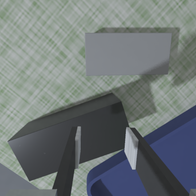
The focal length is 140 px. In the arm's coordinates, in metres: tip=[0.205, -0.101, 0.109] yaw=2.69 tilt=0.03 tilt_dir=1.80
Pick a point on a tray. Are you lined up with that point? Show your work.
Tray: at (178, 152)
Where the gripper would land: (98, 120)
Gap right in the picture: about 0.136 m
Gap up in the picture: about -0.074 m
Picture right, in the arm's axes = (cos(yaw), sin(yaw)) = (cos(2.69), sin(2.69)) = (-0.900, 0.436)
Picture up, in the arm's axes = (-sin(yaw), cos(yaw)) = (-0.436, -0.900)
Move = gap right * picture right + gap up * picture up = 0.136 * (-0.900, 0.436) + (-0.074) * (-0.436, -0.900) = (-0.090, 0.126) m
Goal = tip + move = (0.205, -0.101) + (-0.090, 0.126) = (0.115, 0.025) m
Distance to move = sqrt((-0.090)^2 + 0.126^2) = 0.155 m
Lined up (within 0.02 m)? 0.155 >= 0.02, so no
